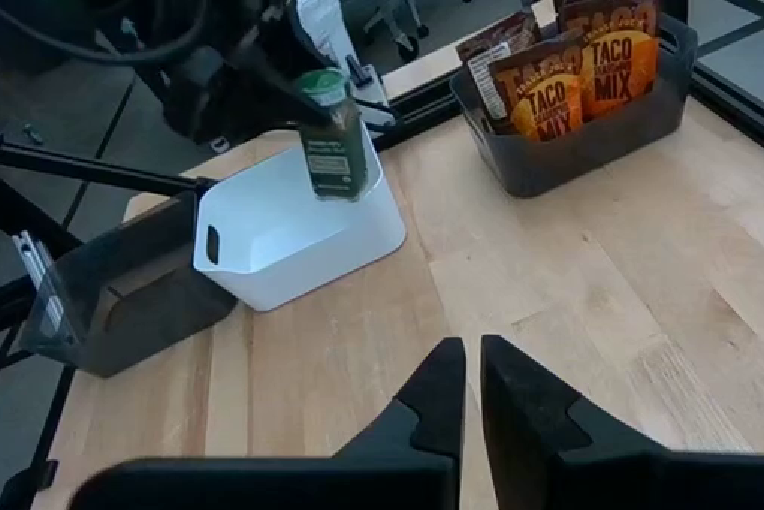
[request] In the gripper frame, how far must I translate up or down so I'm aligned with the green lid located at (323, 83)?
A) up 6.2 centimeters
B) down 6.2 centimeters
[reply] A
[request] Distance from the jaw tips to the green lid located at (323, 83) along the approach axis?
A) 55.9 centimeters
B) 30.7 centimeters
[reply] B
[request] Please estimate how far the dark tray located at (533, 165) lies ahead of the gripper tips along its pointing axis.
A) 33.9 centimeters
B) 23.5 centimeters
[reply] A
[request] need to line up on the green-lidded jar located at (334, 148), how much each way
A) right 8.4 centimeters; up 1.1 centimeters
B) left 8.4 centimeters; up 1.1 centimeters
[reply] B
[request] What forward distance along the gripper's axis separates the fingertips from the green-lidded jar located at (334, 148)?
A) 21.3 centimeters
B) 31.0 centimeters
[reply] B
[request] Does reaching the green lid located at (323, 83) mean moving the hand left or right?
A) right
B) left
[reply] B
